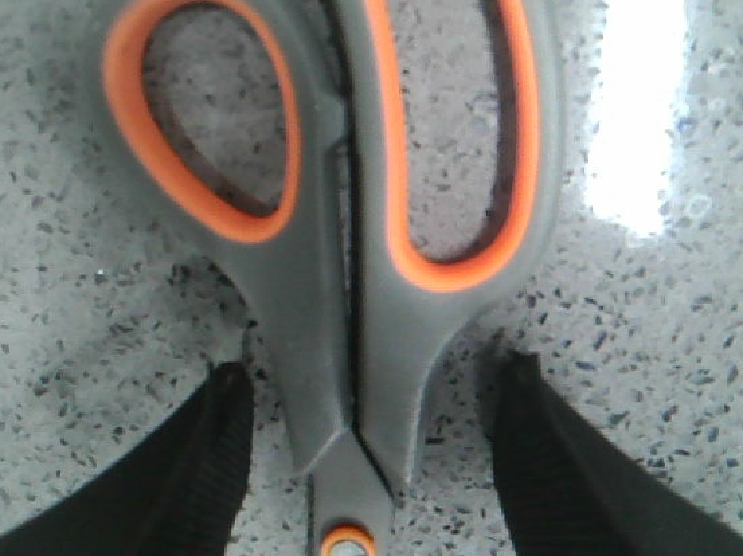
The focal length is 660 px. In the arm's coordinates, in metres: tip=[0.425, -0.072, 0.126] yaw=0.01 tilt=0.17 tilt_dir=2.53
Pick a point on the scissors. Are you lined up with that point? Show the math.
Scissors: at (355, 429)
Spot straight below the gripper: (377, 407)
Error right in the image ≈ -0.004 m
Error up in the image ≈ -0.006 m
Image right, in the arm's axes = (cos(yaw), sin(yaw)) = (cos(0.01), sin(0.01)) = (1.000, 0.010)
Image up, in the arm's axes = (-sin(yaw), cos(yaw)) = (-0.010, 1.000)
Move = error right * image right + error up * image up = -0.004 * (1.000, 0.010) + (-0.006) * (-0.010, 1.000) = (-0.004, -0.006) m
Goal = tip + move = (0.425, -0.072) + (-0.004, -0.006) = (0.421, -0.078) m
Length of the move = sqrt((-0.004)^2 + (-0.006)^2) = 0.007 m
Lined up (within 0.02 m)? 0.007 < 0.02, so yes
